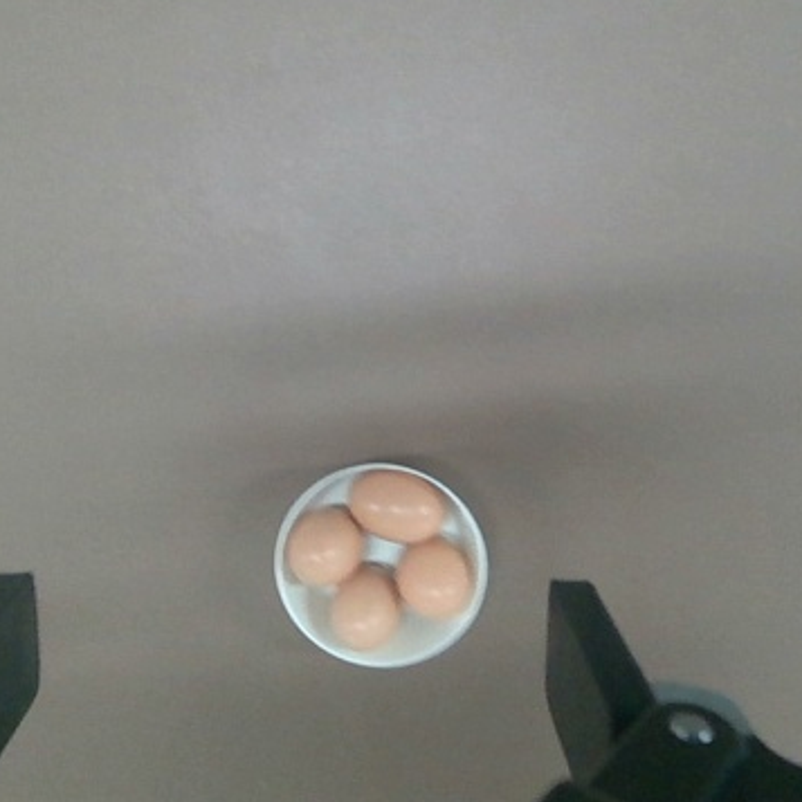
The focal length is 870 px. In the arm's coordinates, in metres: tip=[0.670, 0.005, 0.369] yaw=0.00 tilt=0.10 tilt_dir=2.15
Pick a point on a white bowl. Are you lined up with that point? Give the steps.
White bowl: pixel (293, 600)
Spot straight below the gripper: (368, 361)
Offset right in the image: about -0.045 m
Offset up in the image: about -0.135 m
Image right, in the arm's axes = (cos(yaw), sin(yaw)) = (cos(0.00), sin(0.00)) = (1.000, 0.000)
Image up, in the arm's axes = (-sin(yaw), cos(yaw)) = (0.000, 1.000)
Move = offset right * image right + offset up * image up = -0.045 * (1.000, 0.000) + (-0.135) * (0.000, 1.000) = (-0.045, -0.135) m
New position = tip + move = (0.670, 0.005) + (-0.045, -0.135) = (0.625, -0.130) m
Length of the move = sqrt((-0.045)^2 + (-0.135)^2) = 0.142 m
Lined up (within 0.02 m)? 0.142 >= 0.02, so no
